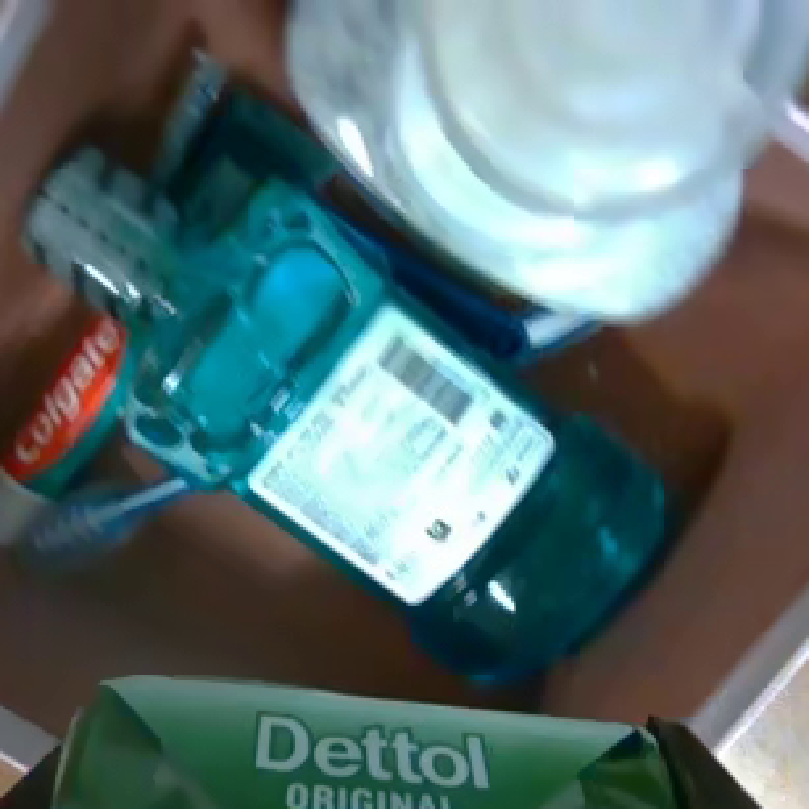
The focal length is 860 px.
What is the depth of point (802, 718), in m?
0.268
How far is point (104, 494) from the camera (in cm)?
24.8
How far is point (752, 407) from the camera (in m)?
0.240
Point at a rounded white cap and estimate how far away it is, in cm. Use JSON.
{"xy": [9, 504], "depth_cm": 24.8}
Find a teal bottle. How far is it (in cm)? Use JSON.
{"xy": [317, 404], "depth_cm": 21.0}
